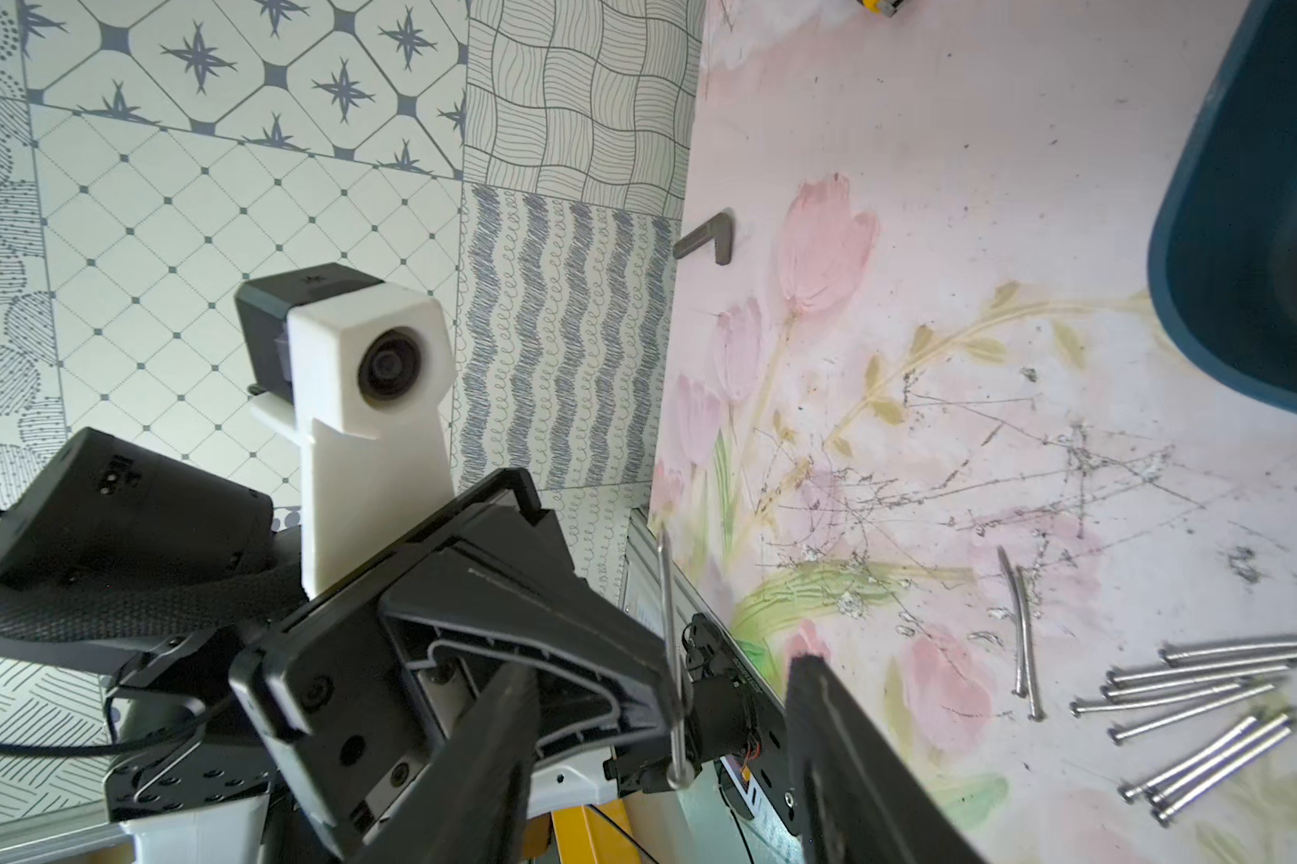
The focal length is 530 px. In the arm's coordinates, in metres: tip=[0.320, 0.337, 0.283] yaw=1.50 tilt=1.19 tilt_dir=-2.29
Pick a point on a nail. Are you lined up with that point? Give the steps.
Nail: at (1120, 736)
Spot straight below the gripper: (1253, 566)
Offset right in the image ≈ -0.053 m
Offset up in the image ≈ -0.082 m
Image right, in the arm's axes = (cos(yaw), sin(yaw)) = (cos(1.50), sin(1.50)) = (0.071, 0.997)
Image up, in the arm's axes = (-sin(yaw), cos(yaw)) = (-0.997, 0.071)
Move = offset right × image right + offset up × image up = -0.053 × (0.071, 0.997) + (-0.082) × (-0.997, 0.071) = (0.078, -0.059) m
Goal = tip + move = (0.320, 0.337) + (0.078, -0.059) = (0.398, 0.278) m
Length of the move = √(0.078² + (-0.059)²) = 0.098 m
Lined up (within 0.02 m)? 0.098 ≥ 0.02, so no
